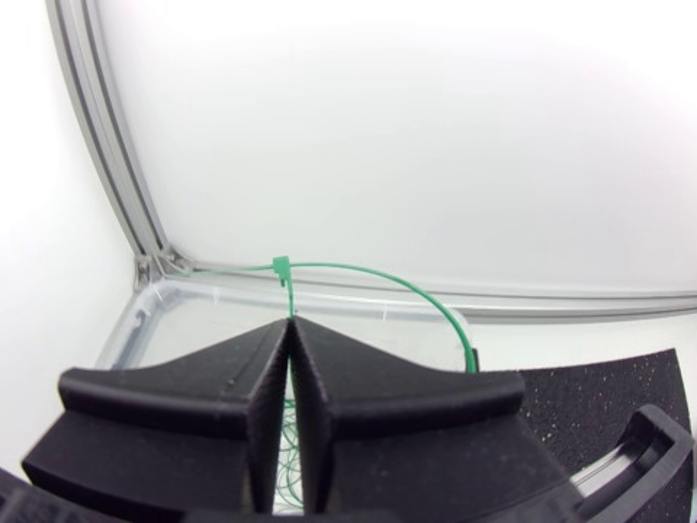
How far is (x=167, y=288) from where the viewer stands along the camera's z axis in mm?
433

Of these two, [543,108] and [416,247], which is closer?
[543,108]

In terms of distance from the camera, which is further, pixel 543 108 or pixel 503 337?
pixel 503 337

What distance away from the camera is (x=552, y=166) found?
1.064 feet

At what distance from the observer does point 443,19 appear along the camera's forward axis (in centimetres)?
22.7

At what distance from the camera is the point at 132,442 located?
32 millimetres

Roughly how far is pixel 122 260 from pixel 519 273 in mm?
572

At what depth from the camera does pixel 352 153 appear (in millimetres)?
338

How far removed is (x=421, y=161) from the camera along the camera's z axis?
340mm

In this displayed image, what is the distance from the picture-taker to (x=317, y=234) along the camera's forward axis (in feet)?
1.395

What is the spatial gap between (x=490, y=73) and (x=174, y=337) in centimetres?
49.3

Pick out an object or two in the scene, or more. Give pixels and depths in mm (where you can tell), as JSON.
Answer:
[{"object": "looped cable tie", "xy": [433, 298]}, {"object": "bin", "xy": [166, 308], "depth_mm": 433}]

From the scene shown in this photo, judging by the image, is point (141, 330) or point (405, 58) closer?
point (405, 58)

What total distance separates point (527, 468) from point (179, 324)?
467 mm

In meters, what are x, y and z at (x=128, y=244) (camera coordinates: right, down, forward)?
(-0.304, -0.019, 0.385)

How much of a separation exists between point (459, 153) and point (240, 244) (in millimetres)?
312

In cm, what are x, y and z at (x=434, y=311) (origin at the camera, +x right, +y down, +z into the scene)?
(12.3, 7.1, 45.3)

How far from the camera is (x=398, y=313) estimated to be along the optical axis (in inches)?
17.85
